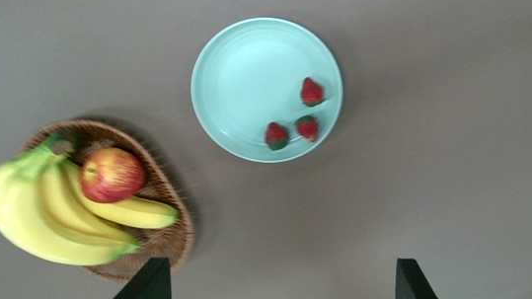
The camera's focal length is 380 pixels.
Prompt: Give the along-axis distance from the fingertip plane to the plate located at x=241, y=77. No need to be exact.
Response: 14 in

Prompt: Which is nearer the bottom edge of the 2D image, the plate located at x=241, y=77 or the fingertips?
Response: the fingertips

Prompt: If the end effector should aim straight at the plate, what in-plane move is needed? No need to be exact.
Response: left by 3 in, up by 4 in

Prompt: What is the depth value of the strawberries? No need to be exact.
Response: 21 in

